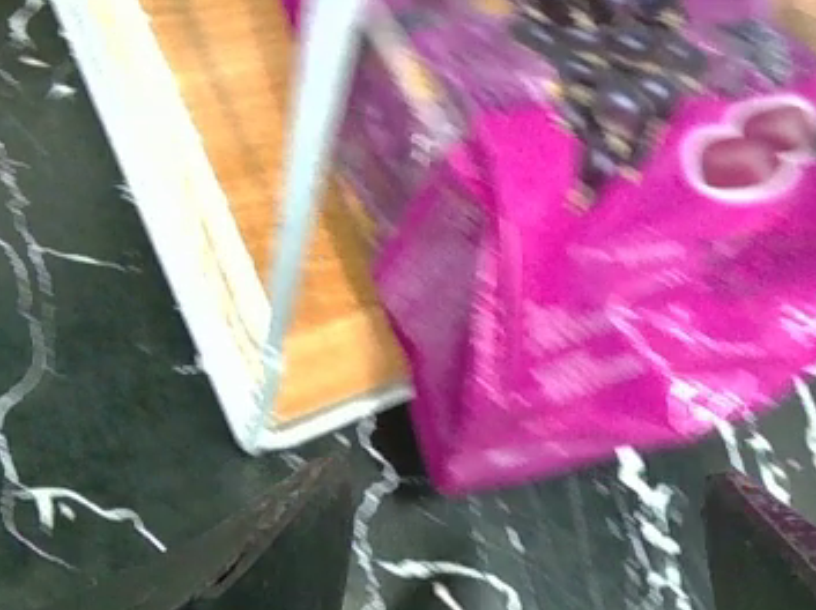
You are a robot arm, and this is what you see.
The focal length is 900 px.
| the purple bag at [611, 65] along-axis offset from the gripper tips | 4 in |
